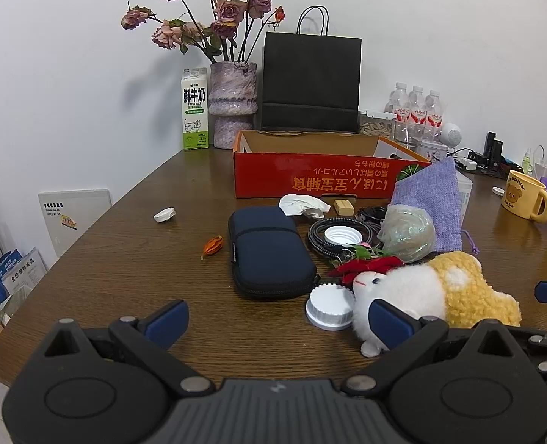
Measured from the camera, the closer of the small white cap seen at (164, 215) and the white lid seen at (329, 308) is the white lid.
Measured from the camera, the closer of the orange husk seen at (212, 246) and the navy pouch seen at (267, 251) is the navy pouch.
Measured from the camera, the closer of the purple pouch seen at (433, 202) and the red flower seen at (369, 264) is the red flower.
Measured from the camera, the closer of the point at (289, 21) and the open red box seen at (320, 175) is the open red box seen at (320, 175).
